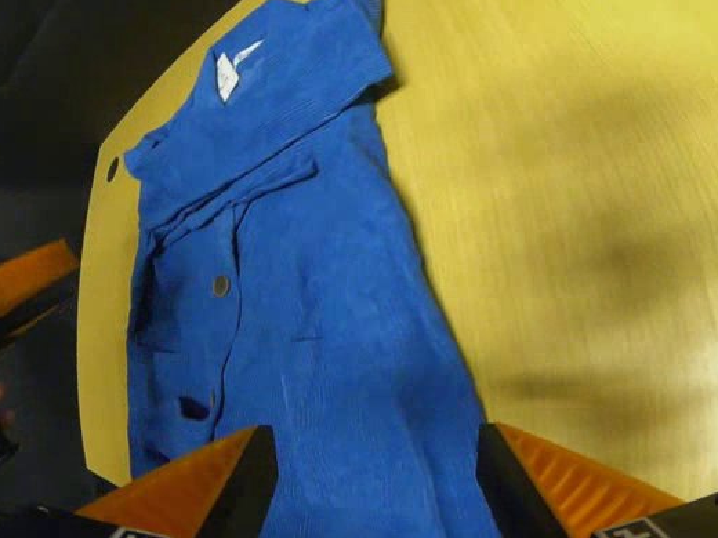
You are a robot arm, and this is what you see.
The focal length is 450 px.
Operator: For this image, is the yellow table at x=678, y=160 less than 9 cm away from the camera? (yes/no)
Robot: No.
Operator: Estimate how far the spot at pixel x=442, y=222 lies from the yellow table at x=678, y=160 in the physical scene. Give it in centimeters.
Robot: 14 cm.
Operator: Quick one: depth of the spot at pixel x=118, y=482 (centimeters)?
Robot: 55 cm.
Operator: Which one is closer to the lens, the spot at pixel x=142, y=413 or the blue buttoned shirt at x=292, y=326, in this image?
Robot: The blue buttoned shirt at x=292, y=326.
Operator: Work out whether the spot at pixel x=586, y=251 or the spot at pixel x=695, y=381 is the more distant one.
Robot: The spot at pixel x=586, y=251.
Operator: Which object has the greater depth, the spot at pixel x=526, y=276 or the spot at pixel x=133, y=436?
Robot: The spot at pixel x=133, y=436.
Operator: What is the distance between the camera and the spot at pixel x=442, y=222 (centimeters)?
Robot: 26 cm.
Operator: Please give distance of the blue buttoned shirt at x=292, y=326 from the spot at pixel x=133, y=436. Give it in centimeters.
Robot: 31 cm.
